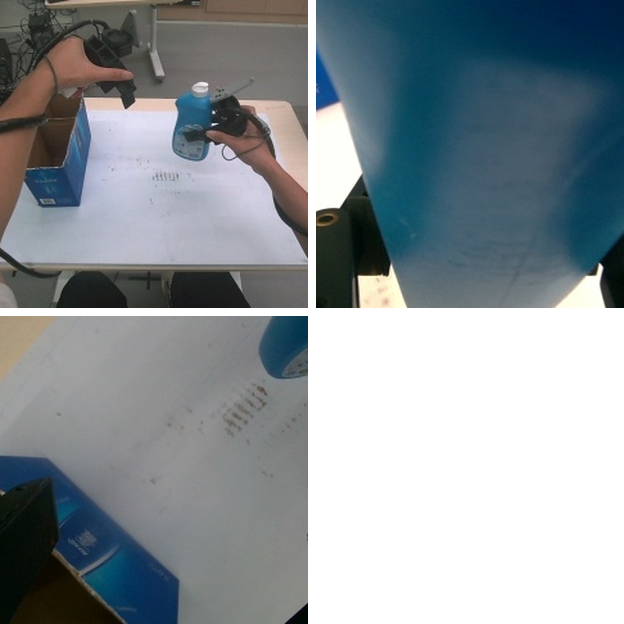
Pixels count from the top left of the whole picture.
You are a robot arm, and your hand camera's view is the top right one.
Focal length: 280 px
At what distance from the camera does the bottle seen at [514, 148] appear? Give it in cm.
4.3 centimetres

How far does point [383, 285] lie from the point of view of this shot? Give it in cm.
23.0 centimetres

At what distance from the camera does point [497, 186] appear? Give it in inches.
1.9 inches

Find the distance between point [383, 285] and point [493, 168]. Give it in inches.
9.0 inches

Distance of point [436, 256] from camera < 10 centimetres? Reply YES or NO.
YES

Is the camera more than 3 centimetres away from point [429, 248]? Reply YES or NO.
YES

